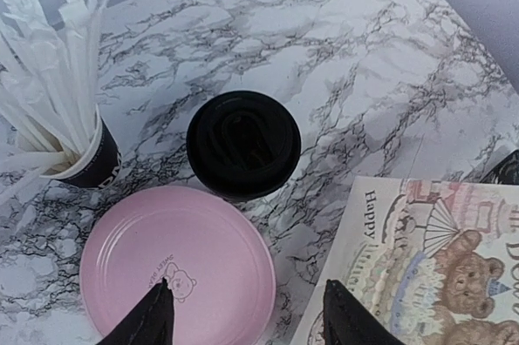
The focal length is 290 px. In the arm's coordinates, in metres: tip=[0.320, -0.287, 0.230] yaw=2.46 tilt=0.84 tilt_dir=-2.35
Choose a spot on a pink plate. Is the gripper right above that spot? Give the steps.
Pink plate: at (179, 234)
Going straight down, the gripper lands at: (229, 274)
Offset right in the picture ≈ -0.052 m
Offset up in the picture ≈ 0.042 m
Picture right, in the arm's axes = (cos(yaw), sin(yaw)) = (cos(2.46), sin(2.46)) = (-0.777, 0.630)
Picture up, in the arm's axes = (-sin(yaw), cos(yaw)) = (-0.630, -0.777)
Move = offset right × picture right + offset up × picture up = -0.052 × (-0.777, 0.630) + 0.042 × (-0.630, -0.777) = (0.014, -0.065) m
Goal = tip + move = (0.320, -0.287) + (0.014, -0.065) = (0.334, -0.352) m
Distance to move = √(0.014² + (-0.065)²) = 0.066 m
Lined up (within 0.02 m)? 0.066 ≥ 0.02, so no
